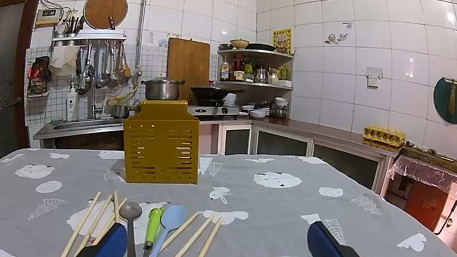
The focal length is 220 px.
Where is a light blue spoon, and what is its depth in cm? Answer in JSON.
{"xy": [173, 218], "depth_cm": 31.0}
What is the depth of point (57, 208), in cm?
29.3
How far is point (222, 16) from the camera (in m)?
1.943
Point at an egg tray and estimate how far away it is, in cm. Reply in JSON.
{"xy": [393, 138], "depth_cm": 107.8}
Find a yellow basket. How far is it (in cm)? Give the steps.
Location: (159, 136)
Endpoints: (124, 141), (198, 142)
Apparent size = √((198 − 124)² + (142 − 141)²) = 74 px
Actual size ≈ 15.1 cm
Distance from the camera = focal length × actual size / apparent size = 220 × 15.1 / 74 = 44.9 cm
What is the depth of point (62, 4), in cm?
104.9
